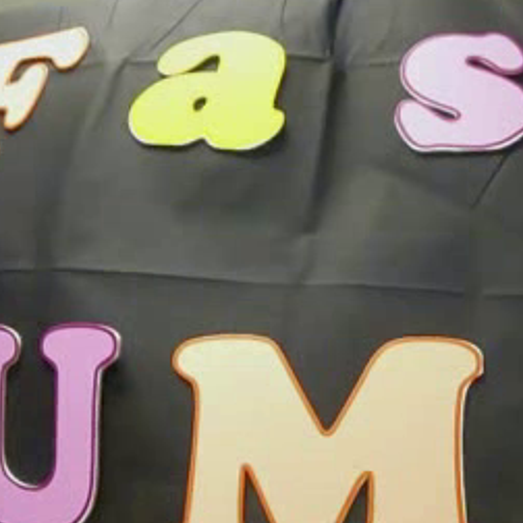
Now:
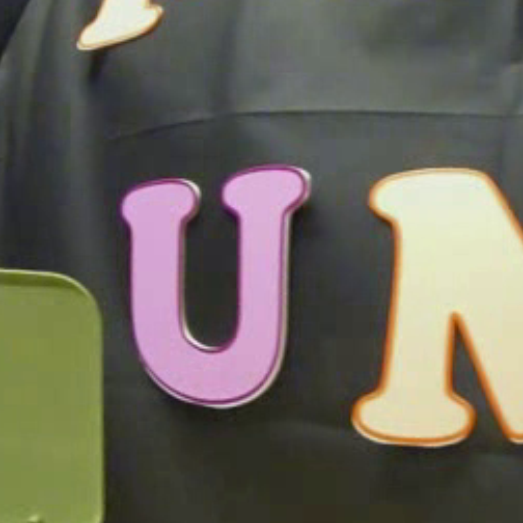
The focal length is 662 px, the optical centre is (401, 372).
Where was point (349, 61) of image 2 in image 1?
[162, 222]
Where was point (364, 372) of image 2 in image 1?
[168, 513]
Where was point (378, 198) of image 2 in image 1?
[180, 360]
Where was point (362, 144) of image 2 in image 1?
[168, 306]
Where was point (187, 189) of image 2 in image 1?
[9, 337]
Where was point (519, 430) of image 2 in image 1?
out of view
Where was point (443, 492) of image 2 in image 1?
out of view
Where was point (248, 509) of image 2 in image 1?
out of view
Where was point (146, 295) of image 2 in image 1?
out of view
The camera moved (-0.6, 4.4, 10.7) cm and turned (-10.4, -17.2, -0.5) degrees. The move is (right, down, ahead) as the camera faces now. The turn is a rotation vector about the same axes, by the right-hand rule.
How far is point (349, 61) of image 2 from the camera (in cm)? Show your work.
Same point in image 1: (162, 222)
Lens distortion: too large to triangulate
Depth by eye ≈ 70.0 cm
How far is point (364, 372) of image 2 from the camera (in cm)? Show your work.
Same point in image 1: (168, 513)
Lens distortion: too large to triangulate
Depth by eye ≈ 69.1 cm
